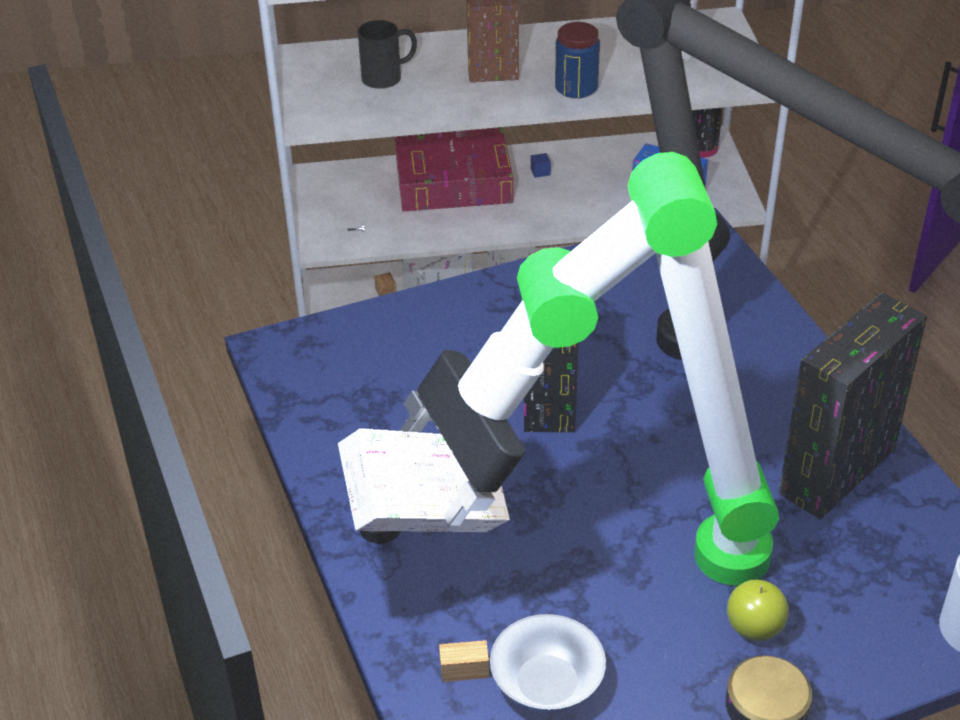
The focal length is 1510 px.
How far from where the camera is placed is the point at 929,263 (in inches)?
119.35

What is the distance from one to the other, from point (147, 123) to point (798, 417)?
7.437 feet

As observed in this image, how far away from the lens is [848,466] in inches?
67.94

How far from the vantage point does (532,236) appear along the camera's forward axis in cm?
274.9

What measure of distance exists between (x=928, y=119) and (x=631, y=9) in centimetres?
203.3

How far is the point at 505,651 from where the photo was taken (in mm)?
1588

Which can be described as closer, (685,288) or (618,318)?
(685,288)

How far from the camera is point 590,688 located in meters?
1.553

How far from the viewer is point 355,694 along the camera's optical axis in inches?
92.40

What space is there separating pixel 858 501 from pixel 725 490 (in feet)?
0.821

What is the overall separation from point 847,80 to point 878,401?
6.918ft

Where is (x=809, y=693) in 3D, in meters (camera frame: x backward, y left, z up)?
(-1.527, -0.333, -0.338)

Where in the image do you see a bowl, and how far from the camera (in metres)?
(547, 663), 1.596 metres

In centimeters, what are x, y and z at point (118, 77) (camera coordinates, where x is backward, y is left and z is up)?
(-369.4, 88.5, 69.2)

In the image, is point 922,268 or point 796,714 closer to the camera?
point 796,714

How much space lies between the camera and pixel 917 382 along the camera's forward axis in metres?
2.846

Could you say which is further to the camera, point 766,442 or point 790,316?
point 790,316

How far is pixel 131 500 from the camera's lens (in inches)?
104.60
